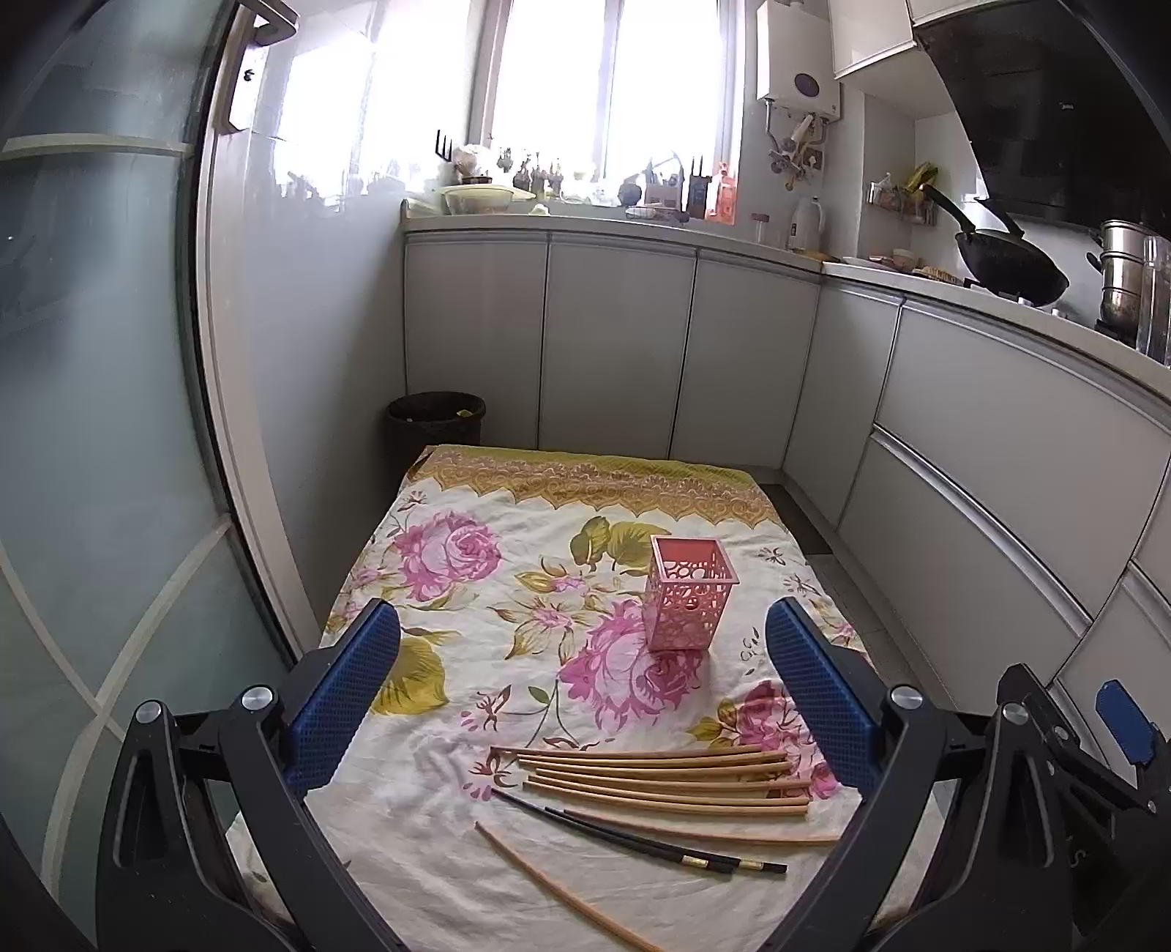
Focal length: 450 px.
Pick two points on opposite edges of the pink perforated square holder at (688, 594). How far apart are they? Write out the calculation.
Real span: about 12.4 cm
Edges: (684, 653), (696, 537)
Apparent span = sqrt((696 - 684)^2 + (653 - 537)^2) = 117 px
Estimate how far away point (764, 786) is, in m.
0.296
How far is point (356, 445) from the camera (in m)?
0.913
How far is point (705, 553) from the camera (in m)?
0.470
